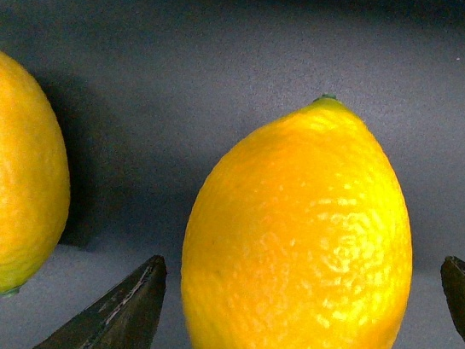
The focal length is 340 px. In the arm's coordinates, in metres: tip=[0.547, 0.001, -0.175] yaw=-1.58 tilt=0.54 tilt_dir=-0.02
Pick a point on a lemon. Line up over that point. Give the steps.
Lemon: pixel (299, 249)
Where the gripper would land: (299, 269)
Gap right in the picture ≈ -0.003 m
Gap up in the picture ≈ 0.011 m
Picture right, in the arm's axes = (cos(yaw), sin(yaw)) = (cos(-1.58), sin(-1.58)) = (-0.009, -1.000)
Picture up, in the arm's axes = (-sin(yaw), cos(yaw)) = (1.000, -0.009)
Move = gap right · picture right + gap up · picture up = -0.003 · (-0.009, -1.000) + 0.011 · (1.000, -0.009) = (0.011, 0.003) m
Goal = tip + move = (0.547, 0.001) + (0.011, 0.003) = (0.558, 0.004) m
Length of the move = √(0.011² + 0.003²) = 0.011 m
Lined up already (within 0.02 m)? 0.011 < 0.02, so yes
